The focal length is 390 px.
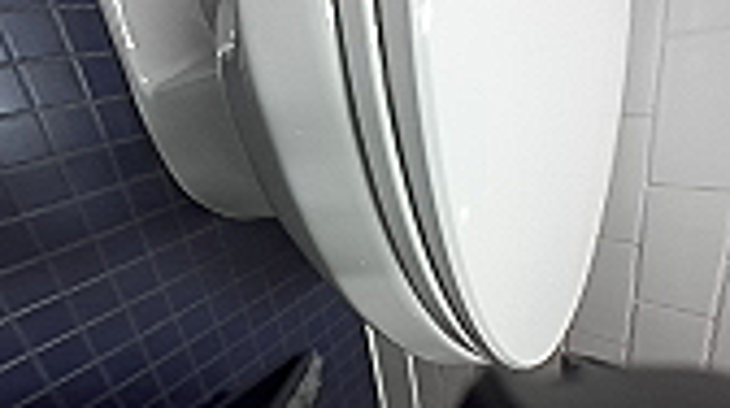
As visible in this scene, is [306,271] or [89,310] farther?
[306,271]

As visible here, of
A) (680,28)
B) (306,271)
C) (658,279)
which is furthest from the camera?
(306,271)

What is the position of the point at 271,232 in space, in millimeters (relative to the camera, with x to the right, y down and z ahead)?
(-153, 30, 677)

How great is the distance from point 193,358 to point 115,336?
0.12 m

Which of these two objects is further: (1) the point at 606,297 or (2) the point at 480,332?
(1) the point at 606,297

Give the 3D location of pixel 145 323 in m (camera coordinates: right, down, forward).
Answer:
(-0.297, 0.150, 0.538)

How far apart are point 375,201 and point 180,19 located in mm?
440

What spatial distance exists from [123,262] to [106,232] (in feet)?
0.15

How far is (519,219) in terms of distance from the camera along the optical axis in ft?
0.79

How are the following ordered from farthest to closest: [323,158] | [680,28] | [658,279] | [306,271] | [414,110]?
1. [306,271]
2. [658,279]
3. [680,28]
4. [323,158]
5. [414,110]

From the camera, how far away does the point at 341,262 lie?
0.24m

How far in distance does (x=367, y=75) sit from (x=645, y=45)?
39.3cm

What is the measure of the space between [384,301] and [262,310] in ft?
1.57

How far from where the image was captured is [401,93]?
0.537 feet

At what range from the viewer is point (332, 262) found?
0.24 metres

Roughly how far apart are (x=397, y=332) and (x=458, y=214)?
0.423ft

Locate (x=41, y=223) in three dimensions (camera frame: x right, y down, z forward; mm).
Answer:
(-361, 10, 439)

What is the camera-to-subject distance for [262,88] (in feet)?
0.64

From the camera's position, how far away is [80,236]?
47.0 cm

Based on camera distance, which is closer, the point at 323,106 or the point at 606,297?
the point at 323,106

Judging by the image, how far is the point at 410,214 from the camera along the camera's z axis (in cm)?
19.5

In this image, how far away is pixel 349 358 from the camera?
86.9 cm

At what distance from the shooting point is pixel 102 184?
1.573 ft
